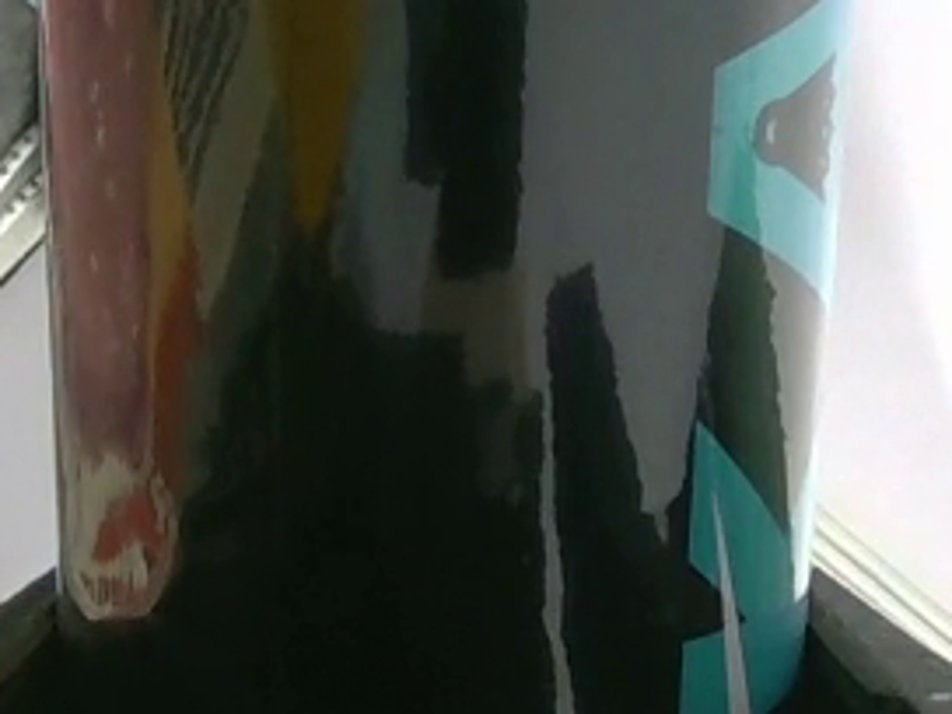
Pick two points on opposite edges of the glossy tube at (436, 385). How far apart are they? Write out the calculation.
Physical span ≈ 5.7 cm
Edges: (57, 385), (813, 385)
Apparent span = 813 - 57 = 756 px
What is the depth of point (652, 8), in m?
0.088
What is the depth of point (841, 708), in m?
0.104
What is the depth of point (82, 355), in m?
0.102
